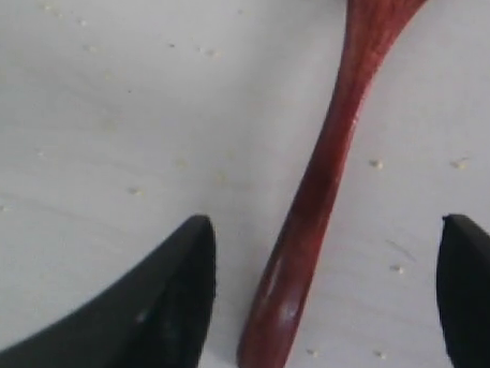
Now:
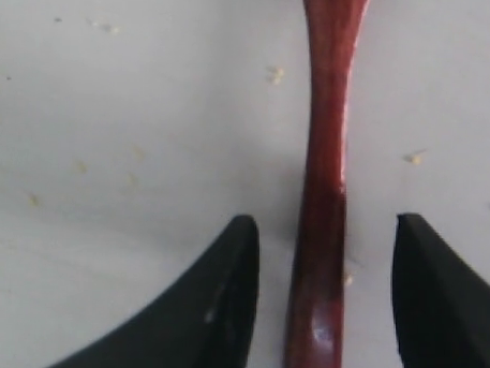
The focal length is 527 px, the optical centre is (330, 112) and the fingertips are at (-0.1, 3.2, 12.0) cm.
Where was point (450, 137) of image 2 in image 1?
[489, 147]
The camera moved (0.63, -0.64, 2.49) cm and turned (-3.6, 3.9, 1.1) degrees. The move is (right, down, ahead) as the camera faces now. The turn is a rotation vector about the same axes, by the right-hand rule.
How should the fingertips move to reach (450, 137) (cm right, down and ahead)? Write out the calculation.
Same point in image 1: (489, 147)
Lens distortion: small
Without the rotation = (489, 147) rotated by (3.6, -3.9, -1.1) degrees = (451, 111)
Disparity in y = 111 - 137 = -26 px
Pixels from centre = 111 - 112 = -1 px
Depth = (focal length · move down - pixels from centre · move ahead) / disparity = (527 · (-0.64) - (-1) · 2.49) / (-26) = (-337.28 - (-2.49)) / (-26) = -334.79 / (-26) = 12.9 cm
Right of the camera = (x - centre x) · depth / focal length = (450 - 330) · 12.9 / 527 = 2.9 cm
Down from the camera = (y - centre y) · depth / focal length = (137 - 112) · 12.9 / 527 = 0.6 cm
From the fingertips = (right, down, depth) - fingertips = (2.9, 0.6, 12.9) - (-0.1, 3.2, 12.0) = (3.0, -2.6, 0.9) cm
Between the fingers? no
